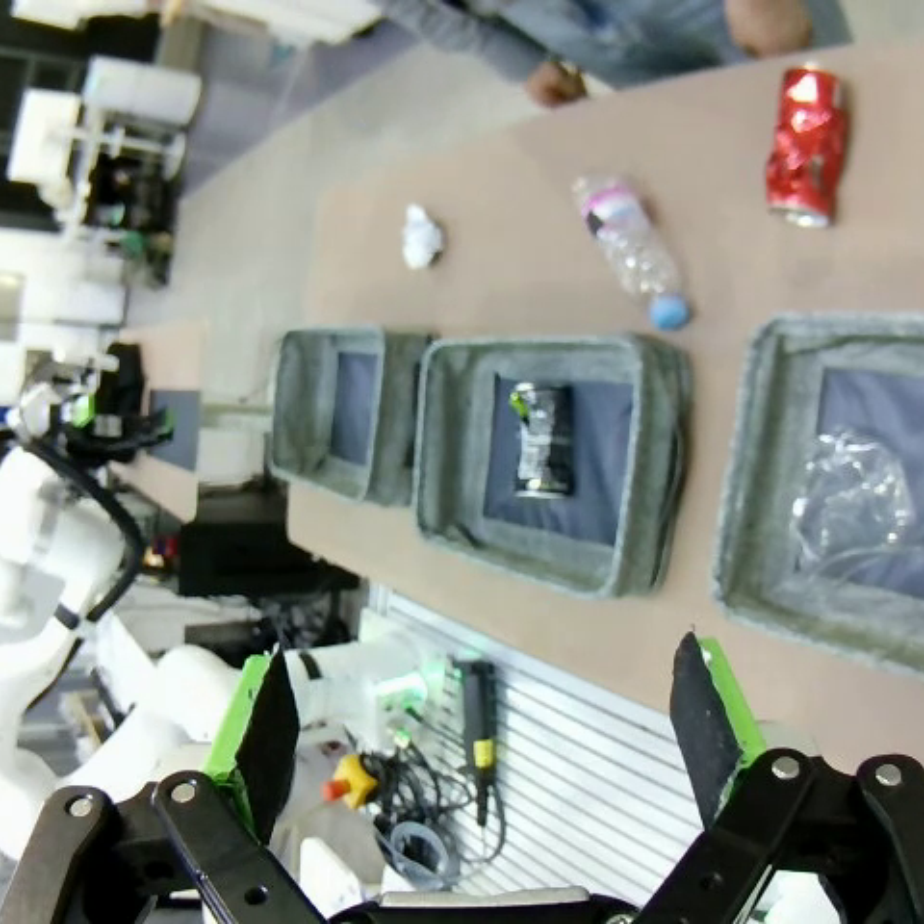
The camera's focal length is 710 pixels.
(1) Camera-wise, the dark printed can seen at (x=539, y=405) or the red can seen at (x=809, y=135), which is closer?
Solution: The red can.
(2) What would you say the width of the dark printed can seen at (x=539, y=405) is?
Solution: 1.9 in.
